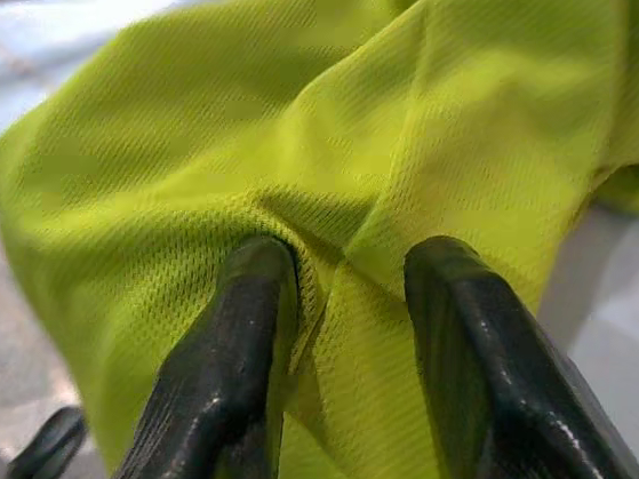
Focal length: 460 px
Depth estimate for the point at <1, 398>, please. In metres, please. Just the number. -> 0.781
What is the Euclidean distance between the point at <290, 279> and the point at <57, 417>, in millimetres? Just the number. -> 858
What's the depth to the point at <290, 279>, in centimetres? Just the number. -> 9.0
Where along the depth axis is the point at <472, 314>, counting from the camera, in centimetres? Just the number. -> 6.6
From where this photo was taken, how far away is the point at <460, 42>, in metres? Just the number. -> 0.114
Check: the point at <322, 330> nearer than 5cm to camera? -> No.
